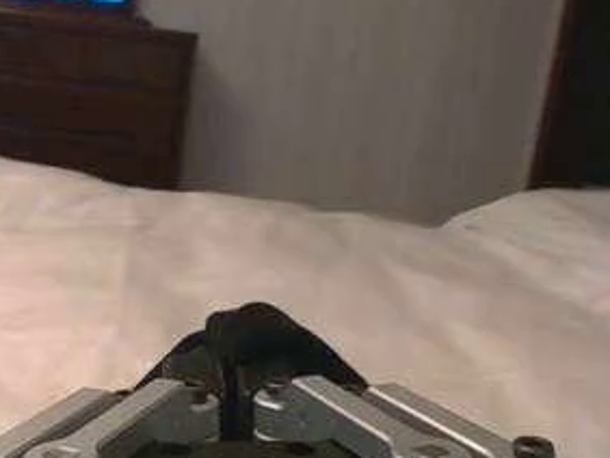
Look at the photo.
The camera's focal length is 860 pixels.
<question>Can you tell if the point at (282, 55) is more than 30 feet away from the camera? Write 1 for yes and 0 for no.</question>
<answer>0</answer>
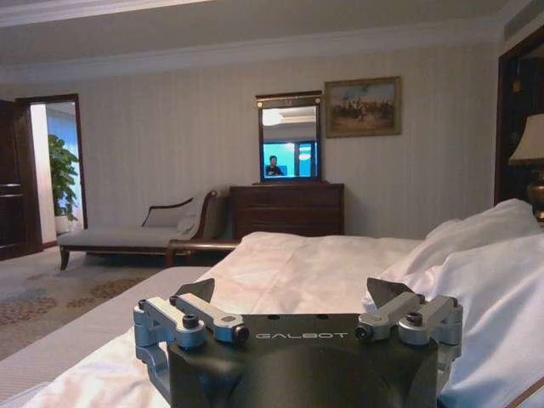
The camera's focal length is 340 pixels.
<question>Can you tell if the point at (105, 152) is more than 20 feet away from the camera? Write 1 for yes and 0 for no.</question>
<answer>0</answer>
